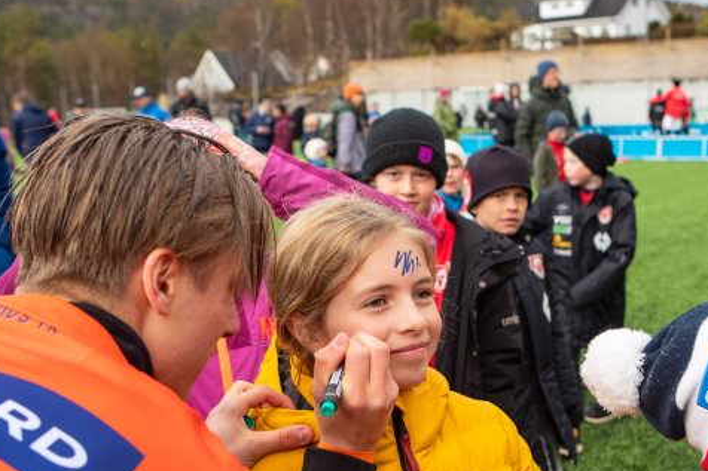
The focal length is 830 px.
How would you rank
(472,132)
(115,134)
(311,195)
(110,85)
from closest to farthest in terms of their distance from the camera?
1. (115,134)
2. (311,195)
3. (472,132)
4. (110,85)

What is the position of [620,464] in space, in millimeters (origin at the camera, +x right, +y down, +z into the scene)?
(1536, 1316, 4646)

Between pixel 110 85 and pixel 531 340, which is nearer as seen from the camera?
pixel 531 340

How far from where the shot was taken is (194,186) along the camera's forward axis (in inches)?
52.6

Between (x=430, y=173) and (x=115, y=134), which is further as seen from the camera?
(x=430, y=173)

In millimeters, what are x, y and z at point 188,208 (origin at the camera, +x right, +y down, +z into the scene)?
(-259, -41, 1315)

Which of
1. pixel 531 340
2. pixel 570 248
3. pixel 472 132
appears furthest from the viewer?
pixel 472 132

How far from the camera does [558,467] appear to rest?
11.6 feet

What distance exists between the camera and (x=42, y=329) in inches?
44.0

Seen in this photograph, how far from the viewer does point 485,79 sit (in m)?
52.1

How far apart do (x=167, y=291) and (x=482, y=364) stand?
6.48 feet

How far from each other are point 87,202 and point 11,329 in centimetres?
27

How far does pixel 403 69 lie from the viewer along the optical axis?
54.6 meters

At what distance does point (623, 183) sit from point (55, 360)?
16.4ft

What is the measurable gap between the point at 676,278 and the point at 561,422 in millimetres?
5936

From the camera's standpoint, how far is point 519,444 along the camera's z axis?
6.49 feet

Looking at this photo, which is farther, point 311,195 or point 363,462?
point 311,195

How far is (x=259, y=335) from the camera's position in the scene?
2519 mm

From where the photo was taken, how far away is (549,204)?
552cm

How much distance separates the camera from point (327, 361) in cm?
153

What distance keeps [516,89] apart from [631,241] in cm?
1977

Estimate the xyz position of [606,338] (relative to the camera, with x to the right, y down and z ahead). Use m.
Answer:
(0.59, 0.24, 1.92)

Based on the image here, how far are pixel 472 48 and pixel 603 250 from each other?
180ft
